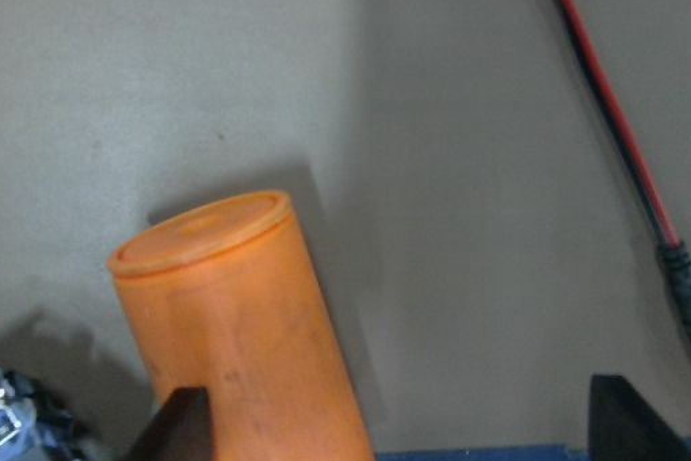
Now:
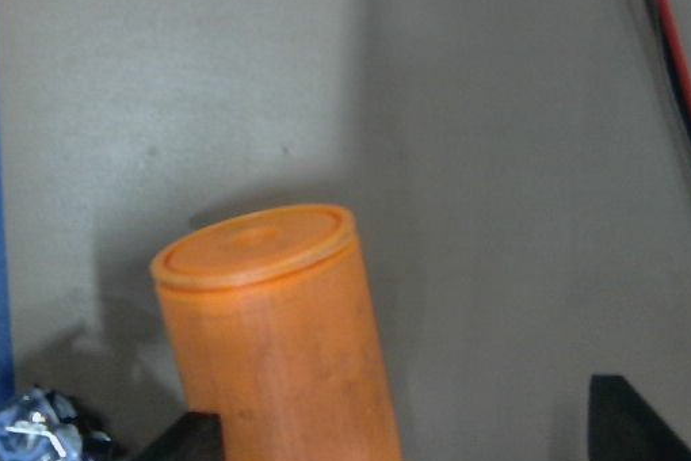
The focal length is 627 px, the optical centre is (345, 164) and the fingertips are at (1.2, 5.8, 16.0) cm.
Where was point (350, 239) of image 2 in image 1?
[287, 212]
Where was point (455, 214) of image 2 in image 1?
[386, 186]
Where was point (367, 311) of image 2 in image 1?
[311, 276]
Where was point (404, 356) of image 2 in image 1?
[356, 317]
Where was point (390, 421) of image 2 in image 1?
[345, 376]
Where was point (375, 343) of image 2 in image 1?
[322, 307]
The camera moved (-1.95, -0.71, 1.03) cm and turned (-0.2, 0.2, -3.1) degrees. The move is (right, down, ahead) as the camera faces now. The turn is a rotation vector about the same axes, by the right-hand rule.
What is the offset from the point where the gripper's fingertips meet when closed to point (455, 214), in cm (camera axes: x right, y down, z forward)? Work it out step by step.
Same point in image 1: (386, 186)
Lens distortion: small
With the camera's turn undone = (386, 186) rotated by (0.2, -0.2, 3.1) degrees = (383, 186)
Parallax in x = 383 − 455 = -72 px
Pixels from centre = 383 − 345 = 38 px
Depth = (focal length × move right − pixels from centre × move ahead) / parallax = (627 × (-1.95) − 38 × 1.03) / (-72) = (-1222.65 − 39.14) / (-72) = -1261.79 / (-72) = 17.5 cm
Right of the camera = (x − centre x) × depth / focal length = (455 − 345) × 17.5 / 627 = 3.1 cm
Down from the camera = (y − centre y) × depth / focal length = (214 − 164) × 17.5 / 627 = 1.4 cm
Offset = (right, down, depth) − fingertips = (3.1, 1.4, 17.5) − (1.2, 5.8, 16.0) = (1.9, -4.4, 1.5) cm
Between the fingers? no
